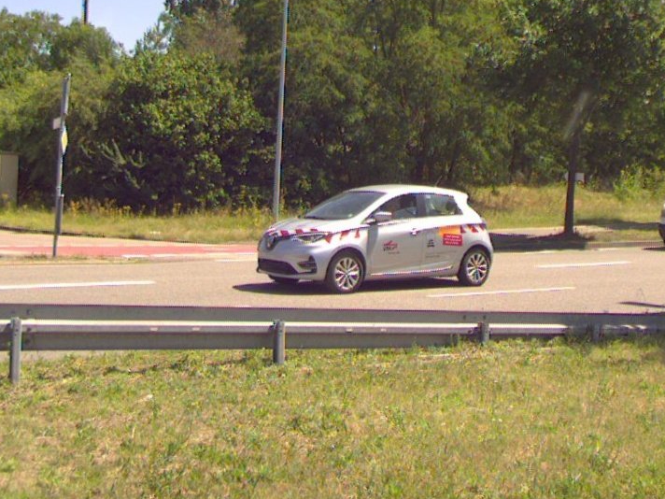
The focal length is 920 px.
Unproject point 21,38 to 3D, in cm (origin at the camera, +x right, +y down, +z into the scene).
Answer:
(-1838, -1190, 5244)

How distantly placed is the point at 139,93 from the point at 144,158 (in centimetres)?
247

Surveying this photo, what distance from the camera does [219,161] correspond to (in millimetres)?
31805

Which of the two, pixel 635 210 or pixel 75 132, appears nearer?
pixel 75 132

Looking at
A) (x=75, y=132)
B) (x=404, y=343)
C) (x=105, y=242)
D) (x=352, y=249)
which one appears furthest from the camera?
(x=75, y=132)

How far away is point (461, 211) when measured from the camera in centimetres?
1488

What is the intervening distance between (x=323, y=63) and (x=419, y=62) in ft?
12.9

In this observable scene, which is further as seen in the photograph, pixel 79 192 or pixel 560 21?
pixel 79 192

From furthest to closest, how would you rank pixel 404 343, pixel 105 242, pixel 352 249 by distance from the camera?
pixel 105 242
pixel 352 249
pixel 404 343

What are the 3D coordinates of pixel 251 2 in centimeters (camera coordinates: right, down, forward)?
(-302, -877, 3340)

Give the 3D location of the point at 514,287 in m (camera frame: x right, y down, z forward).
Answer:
(2.62, 0.52, 13.77)

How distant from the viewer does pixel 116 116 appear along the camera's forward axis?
30.8 m

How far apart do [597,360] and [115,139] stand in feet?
82.3

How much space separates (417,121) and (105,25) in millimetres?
16628

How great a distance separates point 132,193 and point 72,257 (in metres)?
14.2

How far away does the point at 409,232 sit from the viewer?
14185 mm

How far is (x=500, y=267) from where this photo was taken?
1545 cm

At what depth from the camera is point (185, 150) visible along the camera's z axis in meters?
30.7

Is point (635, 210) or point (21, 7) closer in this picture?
point (635, 210)

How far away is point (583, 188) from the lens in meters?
45.3

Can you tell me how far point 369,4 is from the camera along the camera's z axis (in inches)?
1507

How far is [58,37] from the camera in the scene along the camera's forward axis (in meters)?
42.0

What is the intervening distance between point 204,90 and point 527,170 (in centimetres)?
2057
